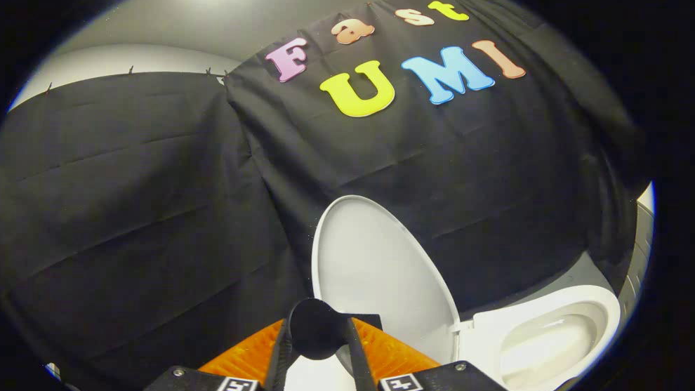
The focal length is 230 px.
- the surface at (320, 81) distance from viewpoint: 943 millimeters
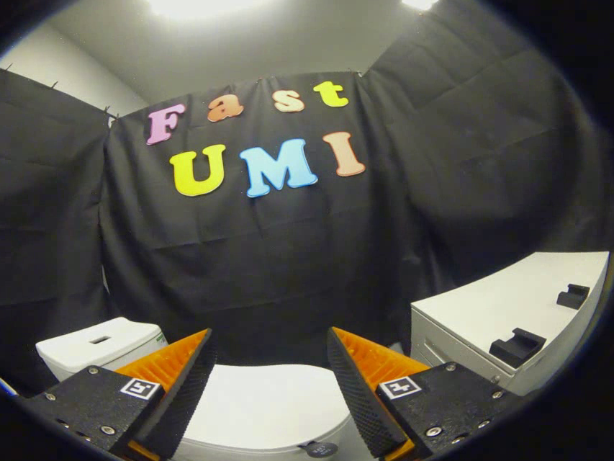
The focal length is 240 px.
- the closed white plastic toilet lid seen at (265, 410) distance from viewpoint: 379 millimeters
